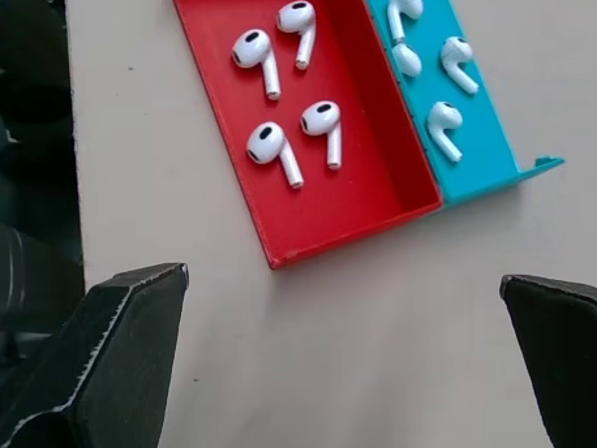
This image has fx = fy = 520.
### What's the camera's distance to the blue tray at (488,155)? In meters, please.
0.267 m

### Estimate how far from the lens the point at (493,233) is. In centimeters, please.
25.8 cm

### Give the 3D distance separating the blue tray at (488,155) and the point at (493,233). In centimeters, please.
4.1 cm

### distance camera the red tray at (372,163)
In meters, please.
0.248 m

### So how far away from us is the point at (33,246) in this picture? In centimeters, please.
44.0 cm

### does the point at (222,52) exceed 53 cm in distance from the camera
Nope

